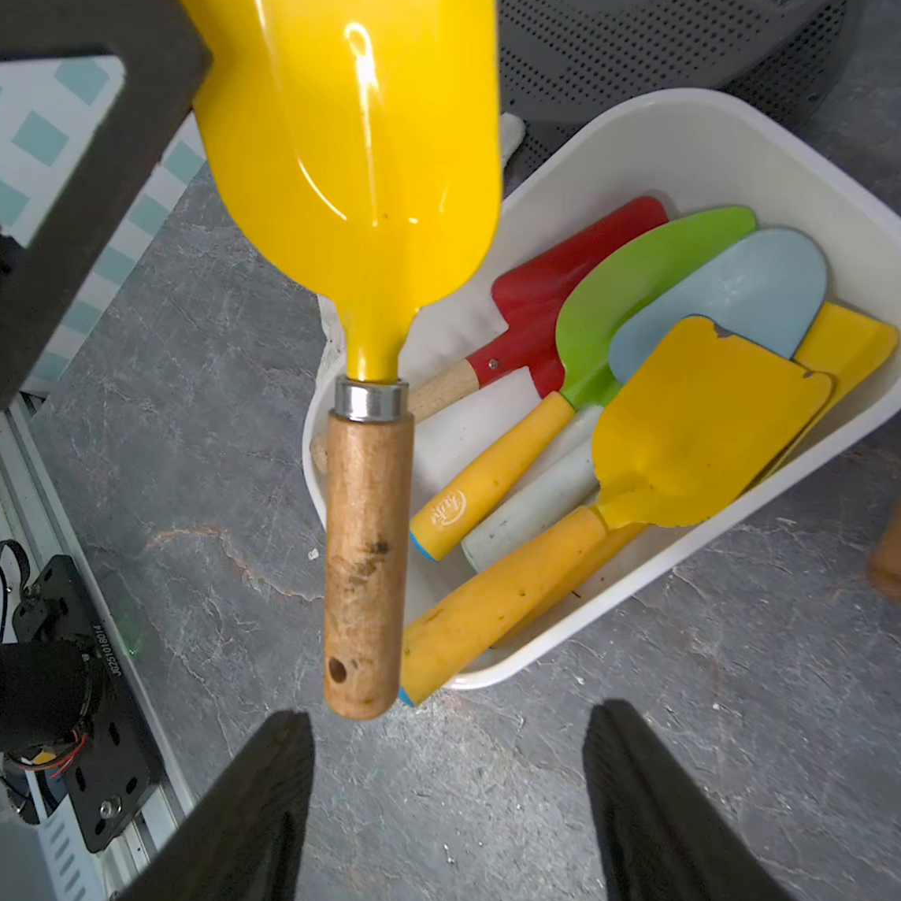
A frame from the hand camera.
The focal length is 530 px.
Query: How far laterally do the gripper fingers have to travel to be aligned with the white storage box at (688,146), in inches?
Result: It's 4.1 in to the right.
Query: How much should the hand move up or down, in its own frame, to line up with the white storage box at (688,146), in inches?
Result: Go 3.7 in up.
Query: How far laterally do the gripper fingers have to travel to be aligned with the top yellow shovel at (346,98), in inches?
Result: It's 0.8 in to the left.
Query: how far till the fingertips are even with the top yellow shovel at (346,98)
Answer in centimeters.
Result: Looks like 6.0 cm.
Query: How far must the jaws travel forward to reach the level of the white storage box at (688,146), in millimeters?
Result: The white storage box at (688,146): 203 mm.
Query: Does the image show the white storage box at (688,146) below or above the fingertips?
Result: The white storage box at (688,146) appears above the fingertips in the image.
